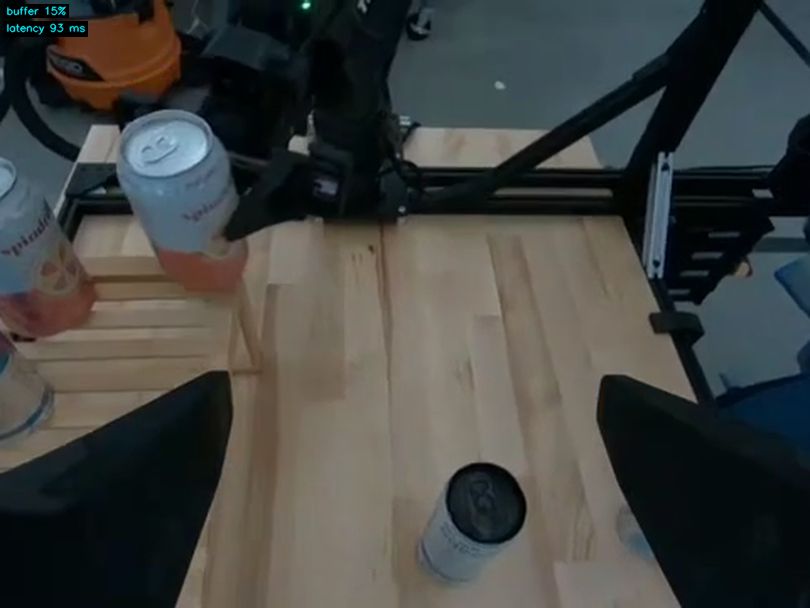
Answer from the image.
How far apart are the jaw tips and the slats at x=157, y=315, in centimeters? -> Approx. 36.5 cm.
